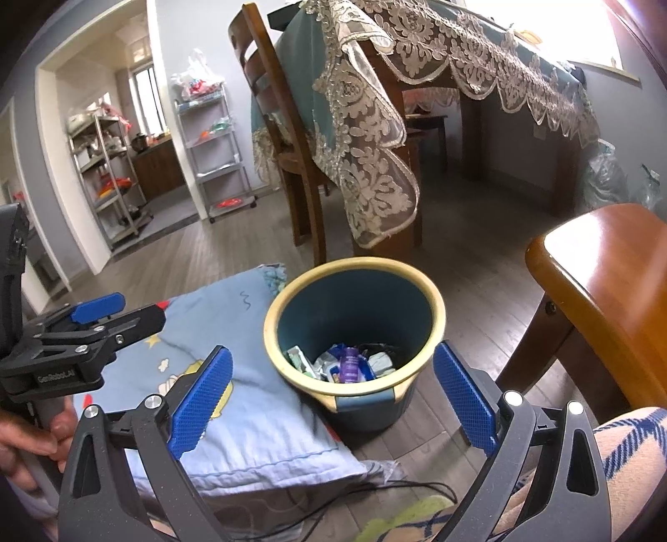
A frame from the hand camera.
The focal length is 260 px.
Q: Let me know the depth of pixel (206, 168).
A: I'd say 58.9 inches.
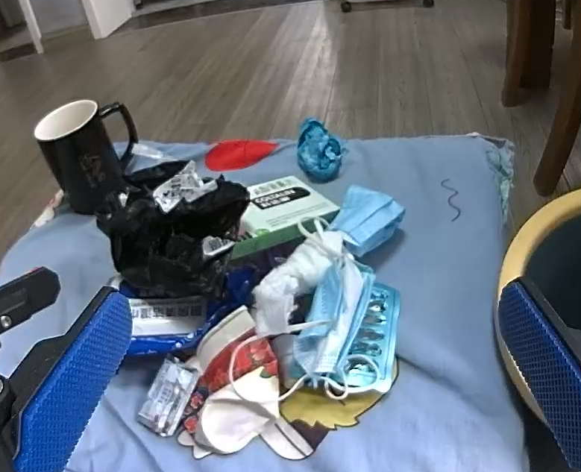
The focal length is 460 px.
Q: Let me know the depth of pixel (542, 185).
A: I'd say 27.5 inches.
